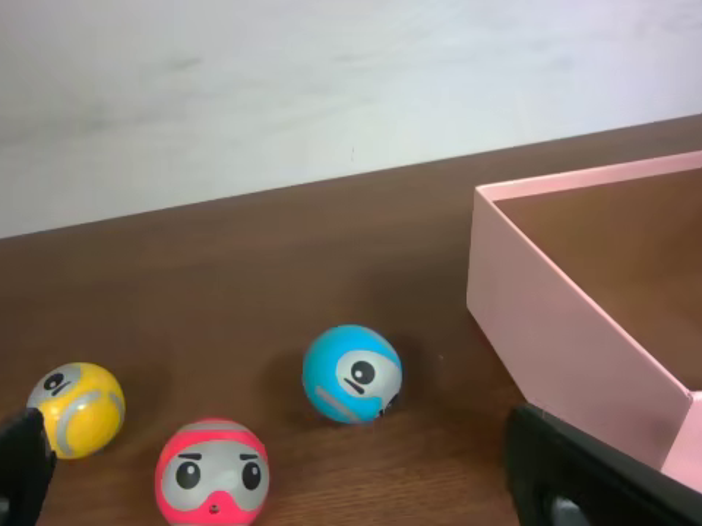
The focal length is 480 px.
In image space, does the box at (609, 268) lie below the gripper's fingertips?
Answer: no
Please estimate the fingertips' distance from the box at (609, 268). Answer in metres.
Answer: roughly 0.362 metres
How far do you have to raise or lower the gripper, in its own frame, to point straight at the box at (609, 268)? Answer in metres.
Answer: down 0.087 metres
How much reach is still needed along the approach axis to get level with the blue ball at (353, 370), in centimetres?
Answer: roughly 14.0 centimetres
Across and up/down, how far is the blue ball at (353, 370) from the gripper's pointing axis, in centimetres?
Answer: right 4.0 centimetres / down 9.7 centimetres
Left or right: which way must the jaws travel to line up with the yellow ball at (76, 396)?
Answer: left
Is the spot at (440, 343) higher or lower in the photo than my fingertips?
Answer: higher
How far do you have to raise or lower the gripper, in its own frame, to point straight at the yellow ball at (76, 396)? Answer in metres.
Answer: down 0.119 metres
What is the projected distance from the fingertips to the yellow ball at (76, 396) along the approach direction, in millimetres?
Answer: roughly 143 millimetres
